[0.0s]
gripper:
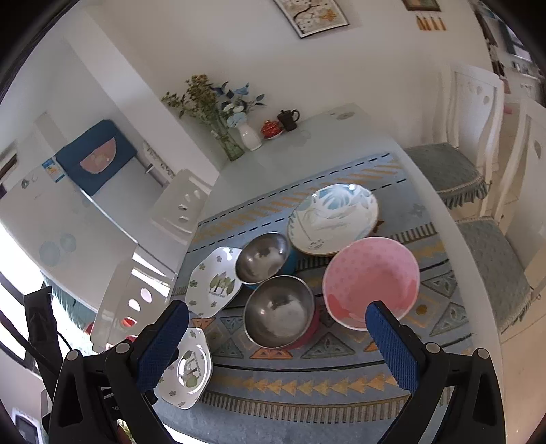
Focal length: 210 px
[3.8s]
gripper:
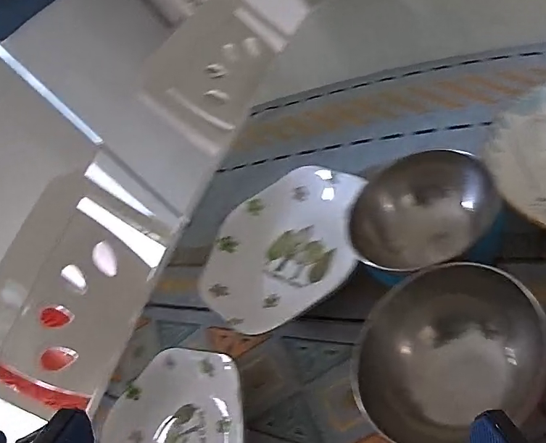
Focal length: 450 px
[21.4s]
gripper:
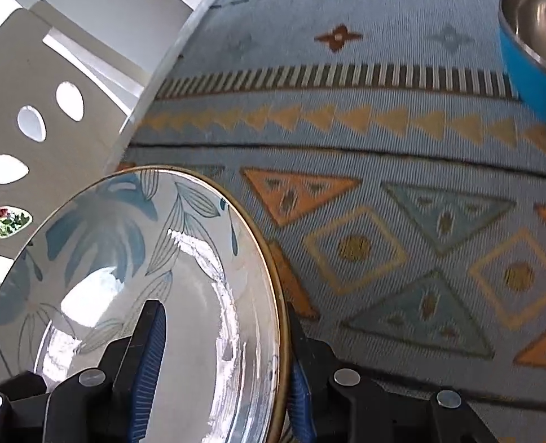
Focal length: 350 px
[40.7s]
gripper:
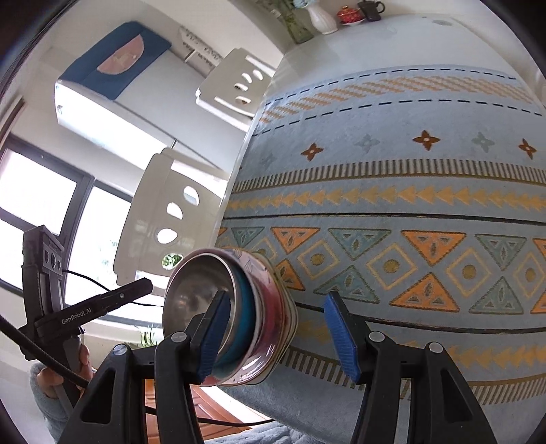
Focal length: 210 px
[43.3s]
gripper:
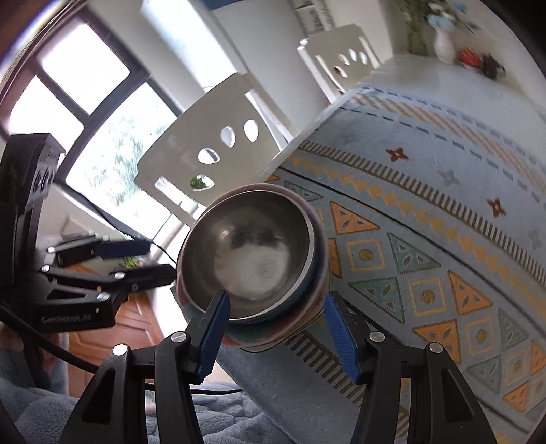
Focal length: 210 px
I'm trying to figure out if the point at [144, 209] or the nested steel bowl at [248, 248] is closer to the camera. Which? the nested steel bowl at [248, 248]
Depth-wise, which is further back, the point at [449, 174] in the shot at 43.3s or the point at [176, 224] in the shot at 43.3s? the point at [176, 224] in the shot at 43.3s
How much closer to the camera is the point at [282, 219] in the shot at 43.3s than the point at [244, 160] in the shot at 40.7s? 27 cm
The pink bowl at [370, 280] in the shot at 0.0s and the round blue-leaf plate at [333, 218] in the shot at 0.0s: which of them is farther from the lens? the round blue-leaf plate
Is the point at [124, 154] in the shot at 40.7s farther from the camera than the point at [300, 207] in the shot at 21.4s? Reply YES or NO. YES
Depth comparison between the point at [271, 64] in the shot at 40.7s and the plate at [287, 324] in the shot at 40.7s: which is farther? the point at [271, 64] in the shot at 40.7s
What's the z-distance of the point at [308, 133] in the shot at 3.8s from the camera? about 57 cm
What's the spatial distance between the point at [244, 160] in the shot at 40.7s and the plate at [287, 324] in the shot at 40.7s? about 36 cm
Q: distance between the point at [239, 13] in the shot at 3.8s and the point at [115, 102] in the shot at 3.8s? about 46 cm
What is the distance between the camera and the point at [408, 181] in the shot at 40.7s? about 23 cm
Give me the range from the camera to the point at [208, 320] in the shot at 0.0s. about 43 cm
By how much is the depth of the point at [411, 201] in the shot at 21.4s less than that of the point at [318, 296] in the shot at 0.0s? 16 cm
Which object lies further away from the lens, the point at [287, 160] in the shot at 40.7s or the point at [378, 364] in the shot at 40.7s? the point at [287, 160] in the shot at 40.7s
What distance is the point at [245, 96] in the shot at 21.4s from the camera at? about 27 cm
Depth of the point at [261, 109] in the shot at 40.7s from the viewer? about 50 cm
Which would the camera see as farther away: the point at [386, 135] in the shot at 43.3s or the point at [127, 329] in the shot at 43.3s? the point at [127, 329] in the shot at 43.3s
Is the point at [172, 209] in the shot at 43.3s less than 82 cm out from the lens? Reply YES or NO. YES
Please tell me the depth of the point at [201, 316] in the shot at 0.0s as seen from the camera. about 41 cm
